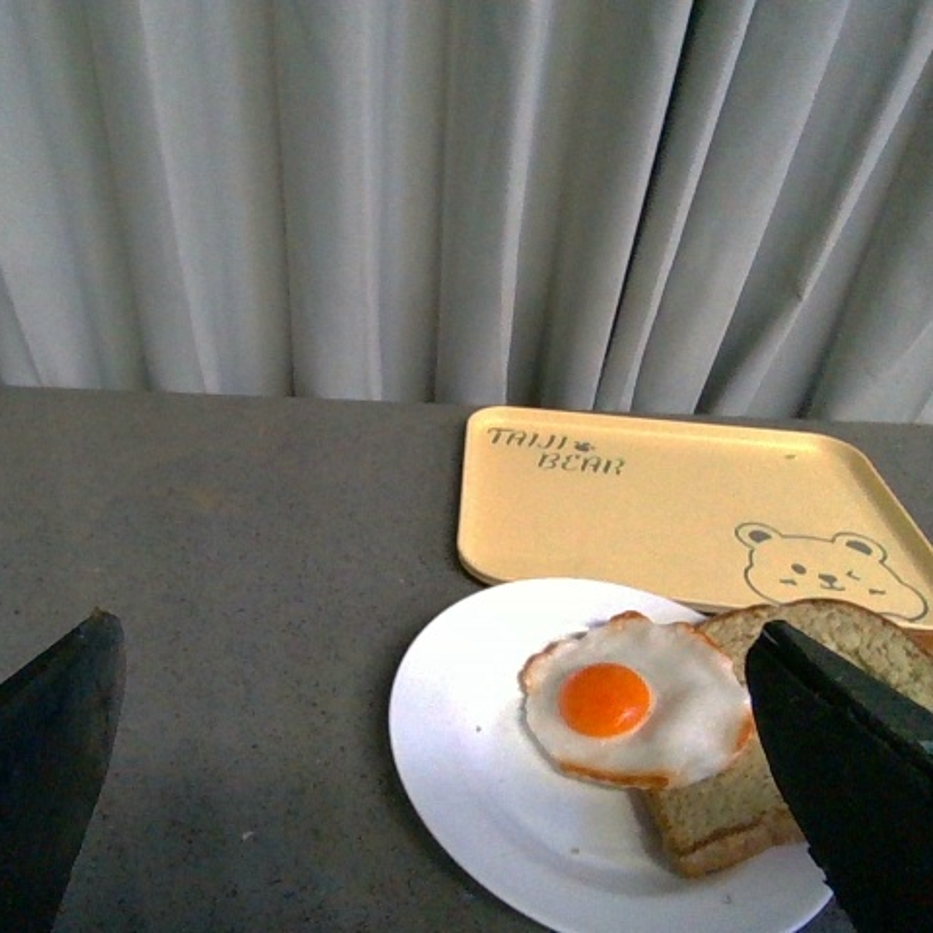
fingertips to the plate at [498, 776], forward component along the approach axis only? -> Estimated 16.7 centimetres.
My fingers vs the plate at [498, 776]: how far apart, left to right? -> It comes to 5.6 centimetres to the right.
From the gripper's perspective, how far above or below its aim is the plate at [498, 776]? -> It's 23.4 centimetres down.
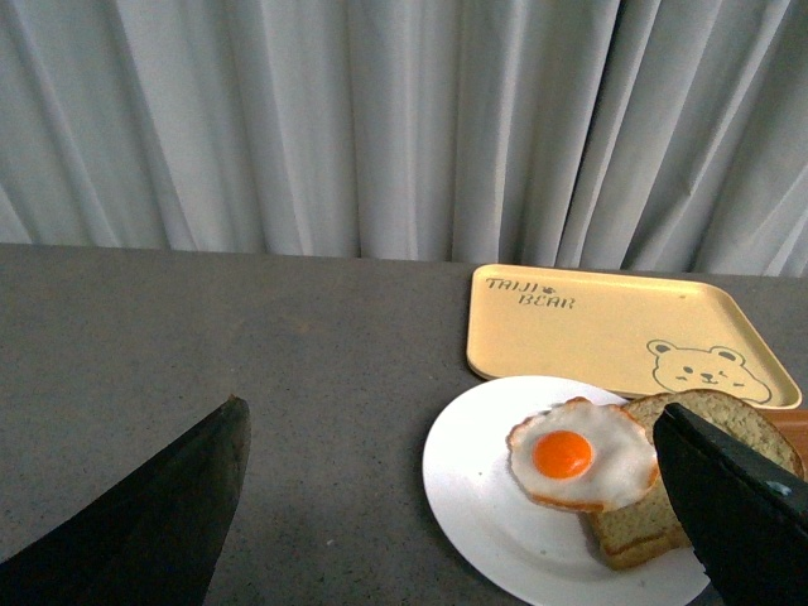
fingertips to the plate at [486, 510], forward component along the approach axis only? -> Estimated 16.0 centimetres.
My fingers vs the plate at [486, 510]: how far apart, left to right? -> It comes to 5.0 centimetres to the right.
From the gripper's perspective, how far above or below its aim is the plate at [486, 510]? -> It's 23.2 centimetres down.
